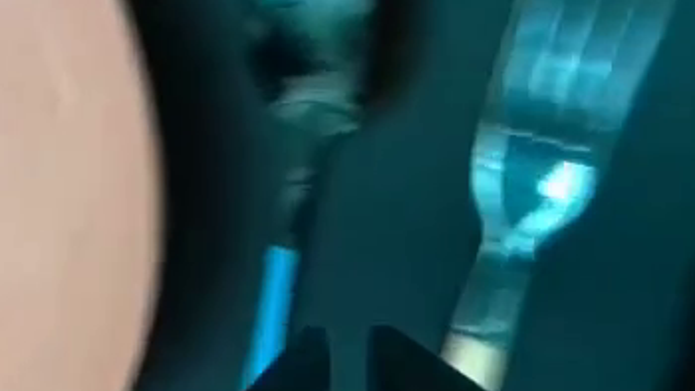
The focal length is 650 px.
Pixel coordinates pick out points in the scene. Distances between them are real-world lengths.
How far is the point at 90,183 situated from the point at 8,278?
0.046 meters

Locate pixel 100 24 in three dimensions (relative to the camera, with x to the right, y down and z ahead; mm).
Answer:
(-65, -45, 167)

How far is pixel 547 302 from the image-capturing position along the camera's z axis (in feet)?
0.531

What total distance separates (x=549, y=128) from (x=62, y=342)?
0.151 meters

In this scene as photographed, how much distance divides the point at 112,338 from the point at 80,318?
0.59 inches

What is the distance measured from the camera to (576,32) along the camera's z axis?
151 millimetres

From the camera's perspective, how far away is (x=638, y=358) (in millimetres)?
159

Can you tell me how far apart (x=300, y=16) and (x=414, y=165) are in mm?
46

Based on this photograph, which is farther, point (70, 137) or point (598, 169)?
point (70, 137)

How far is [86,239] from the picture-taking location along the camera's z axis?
0.182m

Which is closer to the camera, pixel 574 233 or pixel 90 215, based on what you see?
pixel 574 233

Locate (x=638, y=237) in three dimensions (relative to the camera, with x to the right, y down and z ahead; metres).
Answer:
(0.066, 0.010, 0.155)

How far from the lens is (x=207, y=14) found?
170mm

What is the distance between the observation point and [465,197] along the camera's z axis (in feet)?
0.534

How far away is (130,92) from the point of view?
0.553ft

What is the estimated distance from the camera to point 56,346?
0.622 ft

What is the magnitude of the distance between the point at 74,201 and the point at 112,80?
0.126 feet

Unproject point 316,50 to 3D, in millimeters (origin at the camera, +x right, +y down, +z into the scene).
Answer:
(-8, -35, 159)

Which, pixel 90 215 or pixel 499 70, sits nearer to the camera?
pixel 499 70

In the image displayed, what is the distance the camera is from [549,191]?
0.158 metres

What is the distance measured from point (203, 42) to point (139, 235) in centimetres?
5.5
